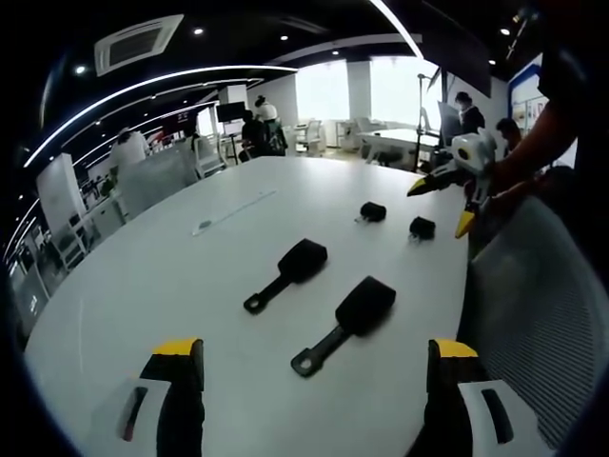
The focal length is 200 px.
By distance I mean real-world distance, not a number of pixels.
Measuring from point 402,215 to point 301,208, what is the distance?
25.1cm

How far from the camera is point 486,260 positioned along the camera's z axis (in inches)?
9.71

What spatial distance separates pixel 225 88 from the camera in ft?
12.99

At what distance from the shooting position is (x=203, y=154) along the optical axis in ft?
6.88

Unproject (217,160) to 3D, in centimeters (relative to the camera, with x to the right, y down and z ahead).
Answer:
(-126.5, -108.6, 228.2)

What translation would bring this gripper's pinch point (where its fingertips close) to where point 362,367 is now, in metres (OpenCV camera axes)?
(0.052, 0.082, 0.078)

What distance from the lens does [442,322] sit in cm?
22.0

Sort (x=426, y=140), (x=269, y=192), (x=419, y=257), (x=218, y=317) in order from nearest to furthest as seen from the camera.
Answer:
(x=218, y=317) → (x=419, y=257) → (x=269, y=192) → (x=426, y=140)

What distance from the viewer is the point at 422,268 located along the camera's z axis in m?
0.31

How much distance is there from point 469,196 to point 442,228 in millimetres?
138

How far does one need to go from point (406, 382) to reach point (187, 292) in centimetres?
35.7

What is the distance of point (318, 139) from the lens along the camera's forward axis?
4014 mm

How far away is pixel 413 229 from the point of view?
38.3 cm

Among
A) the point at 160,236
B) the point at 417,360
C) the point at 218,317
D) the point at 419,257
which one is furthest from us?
the point at 160,236

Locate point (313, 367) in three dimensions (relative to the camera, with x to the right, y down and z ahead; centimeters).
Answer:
(0.0, 14.0, 19.5)

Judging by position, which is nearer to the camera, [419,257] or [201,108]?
[419,257]

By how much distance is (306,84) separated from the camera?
12.881 ft

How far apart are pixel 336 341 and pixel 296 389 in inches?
3.00

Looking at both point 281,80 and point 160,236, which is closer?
point 160,236

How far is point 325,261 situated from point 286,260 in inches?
2.69

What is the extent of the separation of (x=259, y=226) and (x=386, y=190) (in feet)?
1.25

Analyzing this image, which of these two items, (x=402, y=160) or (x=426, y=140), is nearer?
(x=426, y=140)

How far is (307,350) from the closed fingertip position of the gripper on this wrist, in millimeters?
116

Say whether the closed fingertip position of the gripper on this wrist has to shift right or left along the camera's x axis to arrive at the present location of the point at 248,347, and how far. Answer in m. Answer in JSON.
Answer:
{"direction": "left", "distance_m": 0.086}

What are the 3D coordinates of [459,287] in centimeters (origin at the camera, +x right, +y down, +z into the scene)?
(23.8, 7.2, 26.2)

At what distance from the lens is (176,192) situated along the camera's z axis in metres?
0.80

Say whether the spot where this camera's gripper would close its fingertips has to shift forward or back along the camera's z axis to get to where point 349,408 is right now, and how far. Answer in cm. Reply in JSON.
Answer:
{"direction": "forward", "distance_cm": 3.9}
